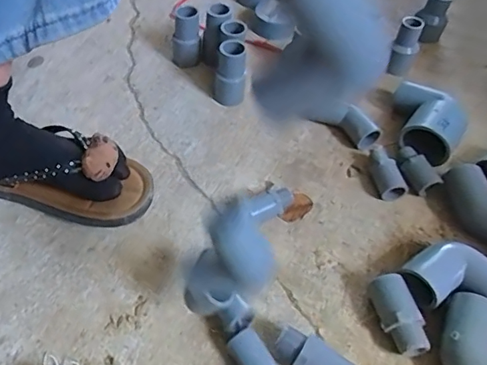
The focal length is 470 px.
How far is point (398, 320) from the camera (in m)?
0.405
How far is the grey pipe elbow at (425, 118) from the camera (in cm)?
56.8
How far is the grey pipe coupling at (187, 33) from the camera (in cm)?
65.7
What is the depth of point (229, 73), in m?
0.593
